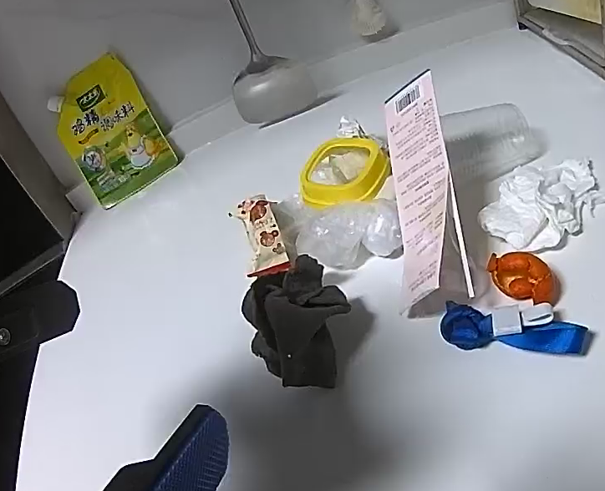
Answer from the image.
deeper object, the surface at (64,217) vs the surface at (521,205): surface at (64,217)
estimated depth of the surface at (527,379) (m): 0.273
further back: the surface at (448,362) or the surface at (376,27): surface at (376,27)
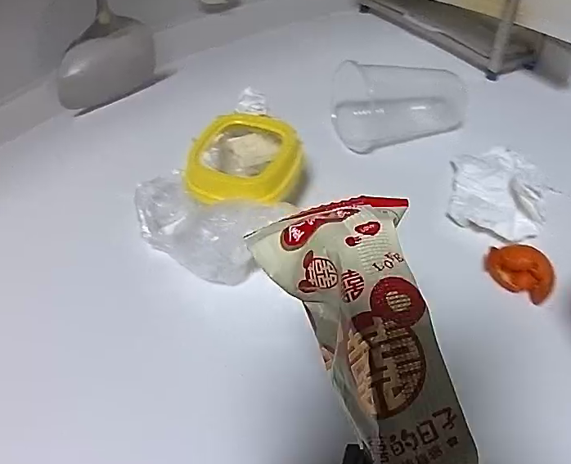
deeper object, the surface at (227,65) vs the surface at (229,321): surface at (227,65)
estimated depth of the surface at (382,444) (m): 0.088
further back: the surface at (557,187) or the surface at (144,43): surface at (144,43)
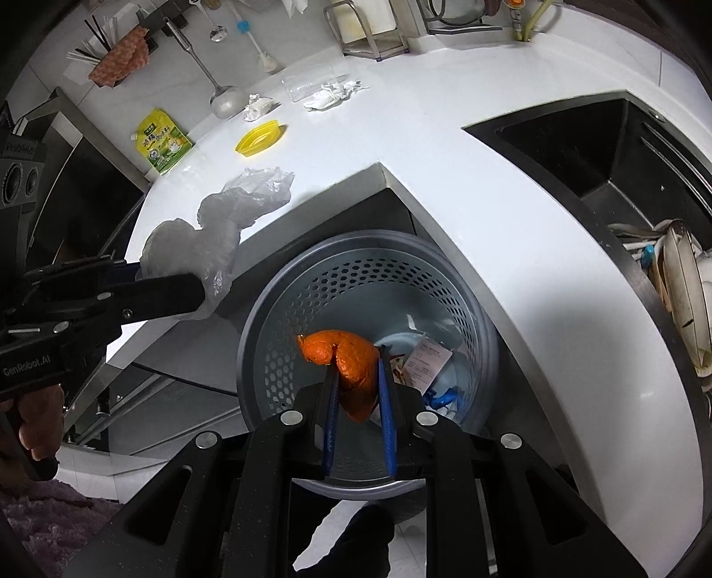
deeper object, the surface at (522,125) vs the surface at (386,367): surface at (522,125)
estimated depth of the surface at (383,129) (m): 0.265
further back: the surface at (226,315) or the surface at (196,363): surface at (196,363)
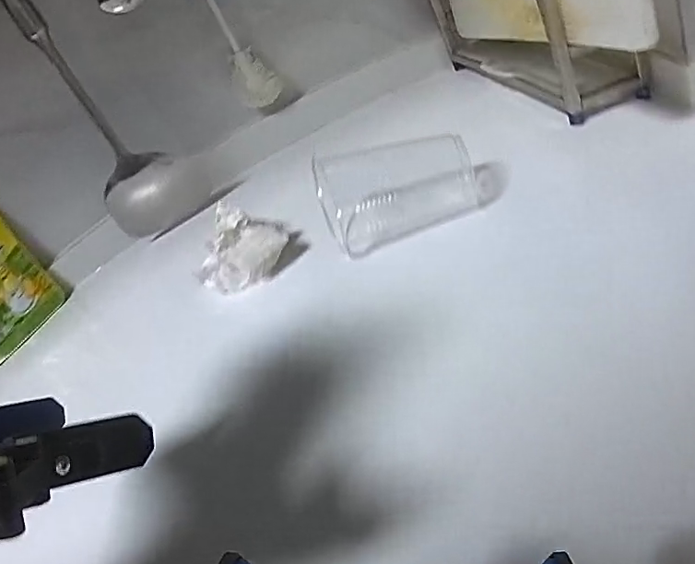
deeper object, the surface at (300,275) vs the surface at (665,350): surface at (300,275)
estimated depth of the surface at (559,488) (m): 0.208
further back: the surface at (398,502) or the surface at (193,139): surface at (193,139)
